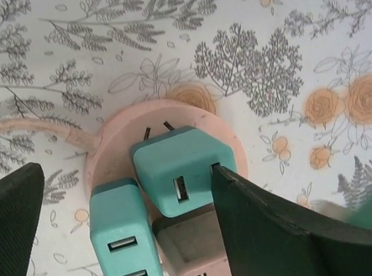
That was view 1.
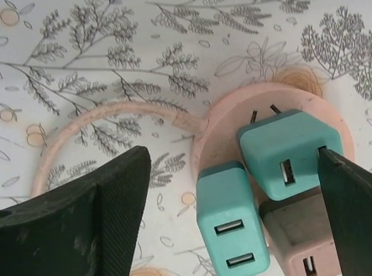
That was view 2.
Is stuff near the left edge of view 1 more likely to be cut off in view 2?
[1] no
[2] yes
1

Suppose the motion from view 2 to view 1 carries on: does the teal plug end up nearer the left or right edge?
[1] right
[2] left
2

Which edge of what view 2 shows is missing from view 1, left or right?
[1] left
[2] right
1

